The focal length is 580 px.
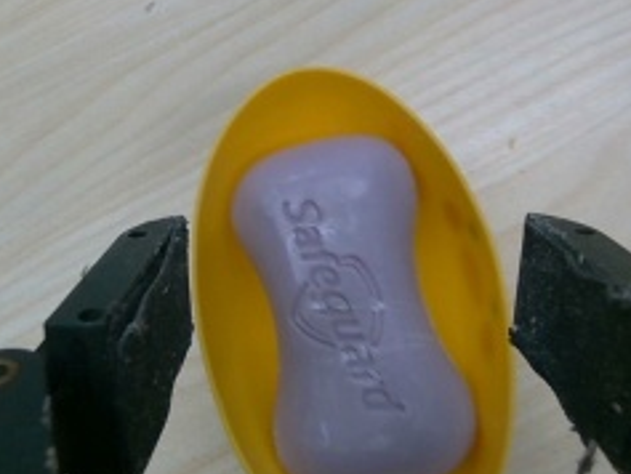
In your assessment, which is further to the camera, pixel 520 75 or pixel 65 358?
pixel 520 75

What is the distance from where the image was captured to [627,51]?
0.209 m

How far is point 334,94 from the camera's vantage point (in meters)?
0.155

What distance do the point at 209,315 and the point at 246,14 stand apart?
0.432 feet

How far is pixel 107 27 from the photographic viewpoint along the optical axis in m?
0.225

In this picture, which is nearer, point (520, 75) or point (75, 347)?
point (75, 347)

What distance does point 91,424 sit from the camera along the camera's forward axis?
7.1cm

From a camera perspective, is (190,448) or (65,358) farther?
(190,448)

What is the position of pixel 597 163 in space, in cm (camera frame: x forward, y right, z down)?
(20.3, 9.9, -2.6)

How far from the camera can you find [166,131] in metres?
0.216

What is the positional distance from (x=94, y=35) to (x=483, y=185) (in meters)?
0.160

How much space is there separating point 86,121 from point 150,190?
0.127ft

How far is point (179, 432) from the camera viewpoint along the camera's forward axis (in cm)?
19.6

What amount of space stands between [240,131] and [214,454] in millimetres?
109

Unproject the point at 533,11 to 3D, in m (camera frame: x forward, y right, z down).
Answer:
(0.214, 0.082, -0.085)

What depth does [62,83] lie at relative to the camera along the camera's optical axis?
0.728ft

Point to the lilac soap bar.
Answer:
(350, 310)

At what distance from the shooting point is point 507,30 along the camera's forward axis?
213mm
